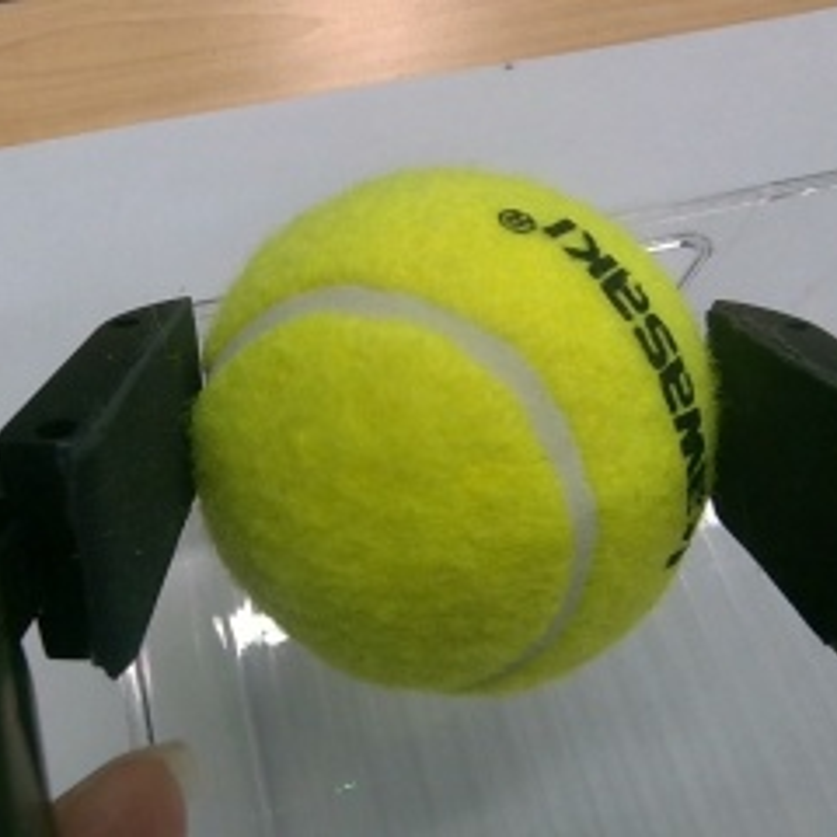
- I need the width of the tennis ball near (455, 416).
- 64 millimeters.
